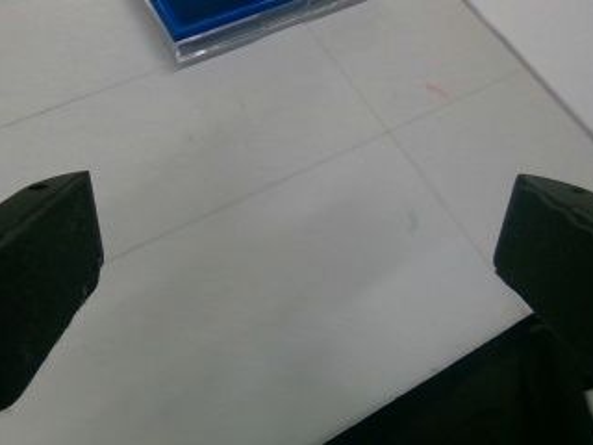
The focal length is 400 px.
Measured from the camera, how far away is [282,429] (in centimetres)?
15.3

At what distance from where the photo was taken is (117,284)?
16.9 cm

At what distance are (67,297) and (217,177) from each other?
0.414 feet

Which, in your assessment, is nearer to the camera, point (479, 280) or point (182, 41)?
point (479, 280)

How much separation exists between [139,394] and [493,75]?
24.3cm

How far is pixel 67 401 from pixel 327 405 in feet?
0.331

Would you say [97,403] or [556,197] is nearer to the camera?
[556,197]

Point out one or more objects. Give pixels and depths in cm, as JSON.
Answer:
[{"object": "sheet", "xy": [582, 76], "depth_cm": 23.9}]

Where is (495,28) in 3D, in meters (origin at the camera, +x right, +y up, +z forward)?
(0.119, 0.117, 0.249)

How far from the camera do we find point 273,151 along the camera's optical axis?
20.3cm

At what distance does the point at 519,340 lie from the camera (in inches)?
6.89

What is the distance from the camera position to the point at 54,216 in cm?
7.0

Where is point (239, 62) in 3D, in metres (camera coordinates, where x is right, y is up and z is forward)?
(-0.032, 0.090, 0.225)

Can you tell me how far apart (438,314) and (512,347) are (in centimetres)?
3.2

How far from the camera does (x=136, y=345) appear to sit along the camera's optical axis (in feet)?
0.525

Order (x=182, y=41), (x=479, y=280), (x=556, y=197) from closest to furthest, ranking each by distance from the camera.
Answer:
(x=556, y=197)
(x=479, y=280)
(x=182, y=41)

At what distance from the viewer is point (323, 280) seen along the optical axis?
178 millimetres

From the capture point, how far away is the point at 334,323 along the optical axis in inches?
6.75
